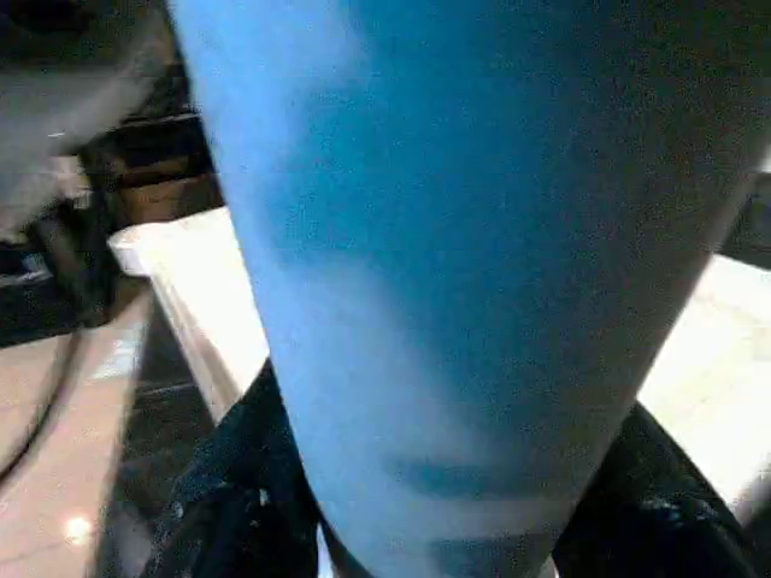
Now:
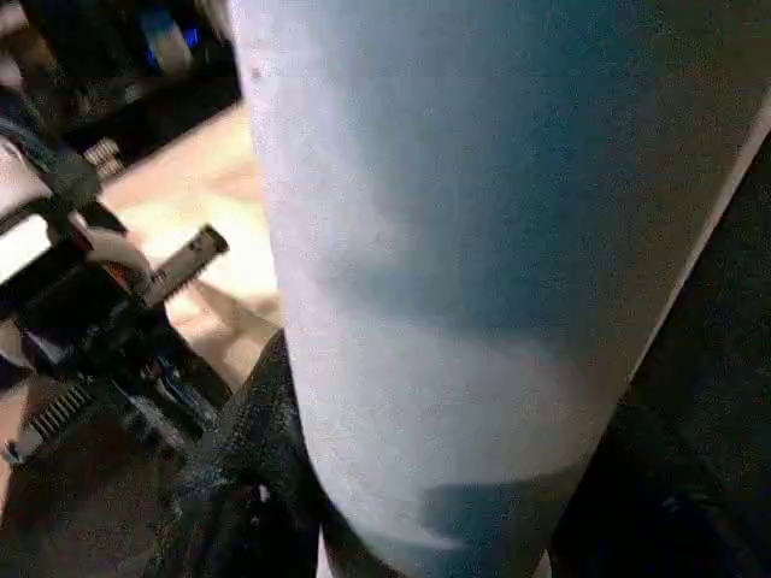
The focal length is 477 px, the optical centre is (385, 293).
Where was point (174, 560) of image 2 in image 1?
on the gripper
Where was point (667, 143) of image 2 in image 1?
on the gripper
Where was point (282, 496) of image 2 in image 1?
on the gripper
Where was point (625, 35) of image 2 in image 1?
on the gripper
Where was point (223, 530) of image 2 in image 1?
on the gripper
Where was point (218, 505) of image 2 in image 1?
on the gripper
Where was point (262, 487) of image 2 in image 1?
on the gripper
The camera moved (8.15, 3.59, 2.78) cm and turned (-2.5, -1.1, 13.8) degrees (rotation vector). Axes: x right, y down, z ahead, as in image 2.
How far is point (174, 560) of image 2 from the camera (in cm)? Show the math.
Same point in image 1: it moves with the camera, so can't triangulate
Depth by eye ≈ 5.5 cm
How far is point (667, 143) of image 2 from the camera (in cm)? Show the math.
Same point in image 1: it moves with the camera, so can't triangulate
Depth by eye ≈ 3.9 cm
